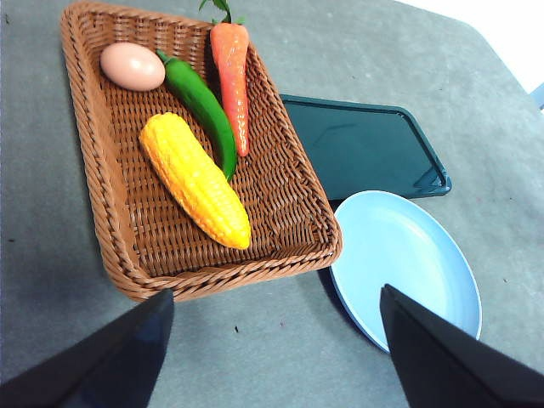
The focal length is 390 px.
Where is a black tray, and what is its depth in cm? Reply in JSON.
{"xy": [362, 149], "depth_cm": 54.0}
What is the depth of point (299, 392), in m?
0.322
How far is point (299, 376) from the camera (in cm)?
32.9
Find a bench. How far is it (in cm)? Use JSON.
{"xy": [357, 50], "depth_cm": 69.3}
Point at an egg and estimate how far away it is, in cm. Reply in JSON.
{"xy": [131, 65], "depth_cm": 37.0}
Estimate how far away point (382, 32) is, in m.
0.781
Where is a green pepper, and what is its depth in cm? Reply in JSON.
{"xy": [201, 105], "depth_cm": 39.5}
